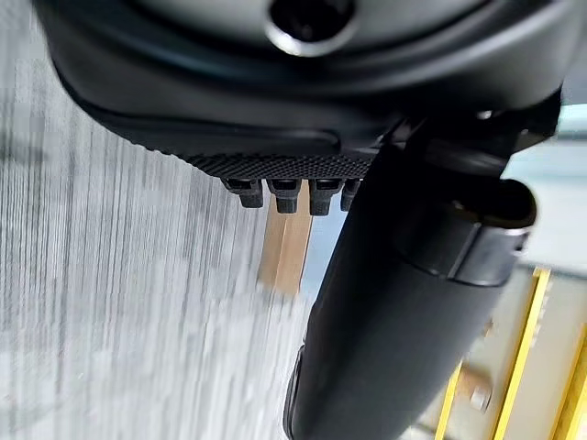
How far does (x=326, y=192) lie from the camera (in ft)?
0.552

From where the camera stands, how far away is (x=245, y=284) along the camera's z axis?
2.980 feet

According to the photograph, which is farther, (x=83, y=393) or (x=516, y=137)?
(x=83, y=393)

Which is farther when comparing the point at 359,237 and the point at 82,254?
the point at 82,254

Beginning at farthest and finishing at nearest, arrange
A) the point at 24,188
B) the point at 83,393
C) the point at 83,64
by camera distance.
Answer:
the point at 83,393 → the point at 24,188 → the point at 83,64

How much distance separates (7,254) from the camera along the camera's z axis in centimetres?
45.4

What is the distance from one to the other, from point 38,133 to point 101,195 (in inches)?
5.32

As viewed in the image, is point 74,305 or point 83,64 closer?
point 83,64

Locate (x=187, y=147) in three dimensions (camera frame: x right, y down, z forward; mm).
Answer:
(-30, -21, 68)

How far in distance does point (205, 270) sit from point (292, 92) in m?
0.789

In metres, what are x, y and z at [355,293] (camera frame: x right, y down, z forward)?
(0.011, 0.014, 0.063)

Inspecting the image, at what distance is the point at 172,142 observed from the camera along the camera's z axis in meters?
0.066

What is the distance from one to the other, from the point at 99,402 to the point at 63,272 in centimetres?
31.6

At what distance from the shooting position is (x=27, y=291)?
0.483 metres

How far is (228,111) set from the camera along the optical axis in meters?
0.053

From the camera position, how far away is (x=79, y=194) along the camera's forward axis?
51.0 centimetres

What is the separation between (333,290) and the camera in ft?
0.225

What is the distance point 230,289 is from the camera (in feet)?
2.826

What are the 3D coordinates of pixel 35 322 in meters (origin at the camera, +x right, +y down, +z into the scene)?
(-0.498, 0.160, 0.499)

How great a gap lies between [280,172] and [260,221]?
81.7cm

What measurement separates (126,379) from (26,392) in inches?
7.21

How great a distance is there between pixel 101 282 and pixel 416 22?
707 mm

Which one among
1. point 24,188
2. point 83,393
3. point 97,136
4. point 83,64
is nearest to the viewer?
point 83,64
